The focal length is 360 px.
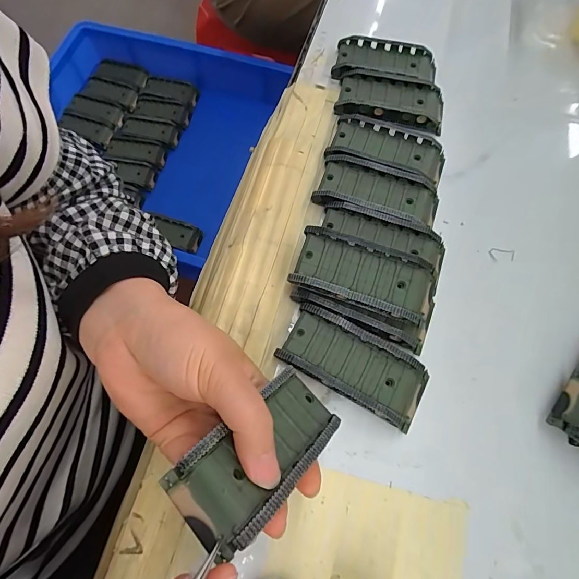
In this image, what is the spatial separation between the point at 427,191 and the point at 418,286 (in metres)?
0.091

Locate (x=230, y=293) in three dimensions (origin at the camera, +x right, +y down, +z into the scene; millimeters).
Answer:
(-45, 2, 265)

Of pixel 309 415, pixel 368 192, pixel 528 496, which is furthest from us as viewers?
pixel 368 192

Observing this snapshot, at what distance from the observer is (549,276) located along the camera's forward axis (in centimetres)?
30.3

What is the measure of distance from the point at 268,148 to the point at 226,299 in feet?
0.481

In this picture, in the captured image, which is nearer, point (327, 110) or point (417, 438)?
point (417, 438)

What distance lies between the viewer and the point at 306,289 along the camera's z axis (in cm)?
26.2

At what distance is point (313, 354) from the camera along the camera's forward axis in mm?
250

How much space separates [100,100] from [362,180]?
544mm

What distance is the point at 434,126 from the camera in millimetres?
332

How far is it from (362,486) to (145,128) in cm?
60.4

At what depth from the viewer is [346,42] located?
358 millimetres

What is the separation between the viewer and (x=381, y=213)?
11.24 inches

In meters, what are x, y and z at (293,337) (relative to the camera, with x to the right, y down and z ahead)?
(0.001, 0.032, 0.254)

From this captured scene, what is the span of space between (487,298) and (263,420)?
20.7 cm

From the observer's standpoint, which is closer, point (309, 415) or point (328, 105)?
point (309, 415)

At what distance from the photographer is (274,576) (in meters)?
0.216

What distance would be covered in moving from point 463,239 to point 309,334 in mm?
155

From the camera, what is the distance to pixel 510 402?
26.3 centimetres

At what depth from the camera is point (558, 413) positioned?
0.821 ft

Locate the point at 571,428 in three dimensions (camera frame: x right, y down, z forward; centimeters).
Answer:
(16.9, 8.4, 24.2)

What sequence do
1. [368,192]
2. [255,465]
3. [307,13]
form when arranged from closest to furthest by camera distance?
[255,465], [368,192], [307,13]

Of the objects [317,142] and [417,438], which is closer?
[417,438]
